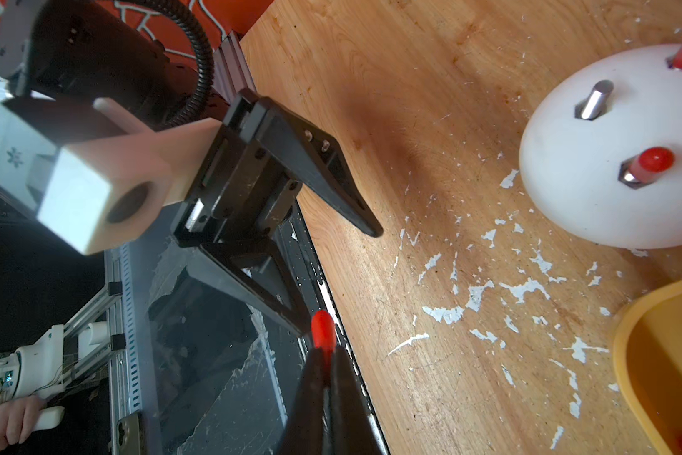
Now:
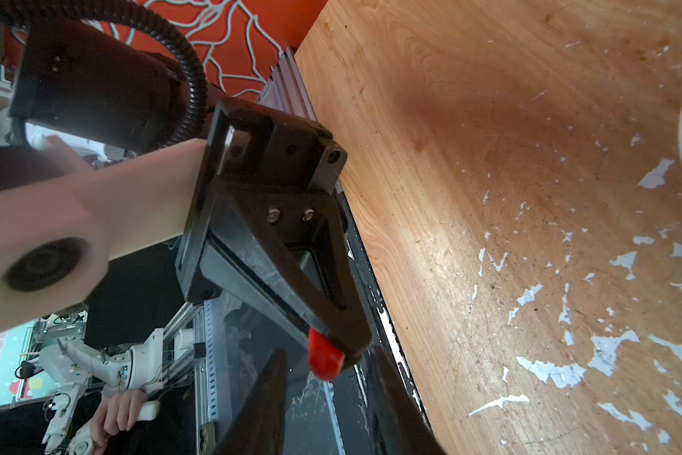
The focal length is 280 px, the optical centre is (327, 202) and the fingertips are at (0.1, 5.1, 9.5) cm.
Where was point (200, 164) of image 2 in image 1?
[212, 141]
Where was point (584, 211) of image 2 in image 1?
[469, 202]
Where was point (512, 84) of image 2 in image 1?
[429, 104]
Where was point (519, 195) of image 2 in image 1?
[429, 189]
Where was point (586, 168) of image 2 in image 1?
[471, 172]
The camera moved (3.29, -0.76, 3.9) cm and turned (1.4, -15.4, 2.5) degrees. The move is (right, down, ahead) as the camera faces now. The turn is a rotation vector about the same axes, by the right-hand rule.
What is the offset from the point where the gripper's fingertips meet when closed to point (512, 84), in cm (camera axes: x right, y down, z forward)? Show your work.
In image 1: (429, 104)
Lens distortion: small
With the camera's turn undone = (429, 104) rotated by (-1.4, 15.4, -2.5) degrees = (519, 91)
Disparity in x = 519 - 512 = 7 px, too small to triangulate
Estimated depth ≈ 24.9 cm
Right of the camera ≈ 16.4 cm
Down from the camera ≈ -9.8 cm
From the fingertips = (right, down, depth) - fingertips = (16.4, -9.8, 24.9) - (0.1, 5.1, 9.5) = (16.3, -14.9, 15.4) cm
Between the fingers? no
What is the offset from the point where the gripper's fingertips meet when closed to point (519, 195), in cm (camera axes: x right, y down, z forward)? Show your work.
In image 1: (429, 189)
Lens distortion: small
With the camera's turn undone = (429, 189) rotated by (-1.4, 15.4, -2.5) degrees = (525, 188)
Disparity in y = 188 - 195 = -7 px, too small to triangulate
Estimated depth ≈ 23.1 cm
Right of the camera = (x - centre x) · depth / focal length = (519 - 327) · 23.1 / 280 = 15.8 cm
Down from the camera = (y - centre y) · depth / focal length = (195 - 202) · 23.1 / 280 = -0.6 cm
From the fingertips = (right, down, depth) - fingertips = (15.8, -0.6, 23.1) - (0.1, 5.1, 9.5) = (15.7, -5.7, 13.6) cm
Between the fingers? no
